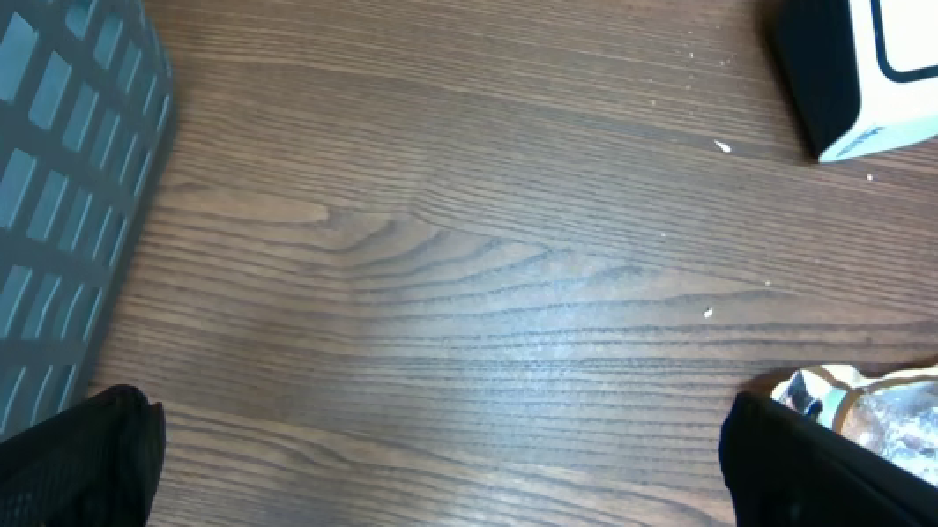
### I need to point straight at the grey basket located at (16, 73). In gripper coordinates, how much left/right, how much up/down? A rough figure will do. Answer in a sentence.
It's 129 millimetres to the left and 35 millimetres up in the gripper's frame.

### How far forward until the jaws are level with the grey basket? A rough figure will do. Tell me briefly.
Looks like 109 millimetres.

